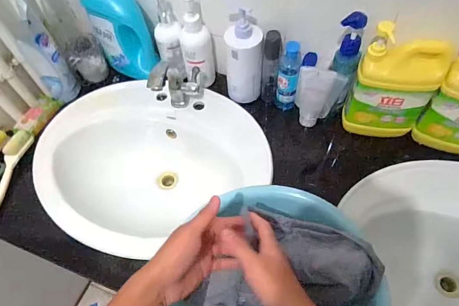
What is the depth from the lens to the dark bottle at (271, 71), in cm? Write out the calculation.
Edge pixels: (273, 29), (270, 103)
Real size across the view: about 17.0 cm
Apparent size = sqrt((273 - 270)^2 + (103 - 29)^2) = 74 px
Focal length: about 330 px
Depth = focal length * real size / apparent size = 330 * 17.0 / 74 = 75.8 cm
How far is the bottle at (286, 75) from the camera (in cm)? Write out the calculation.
Edge pixels: (294, 40), (282, 110)
Real size across the view: about 15.8 cm
Apparent size = sqrt((294 - 282)^2 + (110 - 40)^2) = 71 px
Depth = focal length * real size / apparent size = 330 * 15.8 / 71 = 73.4 cm
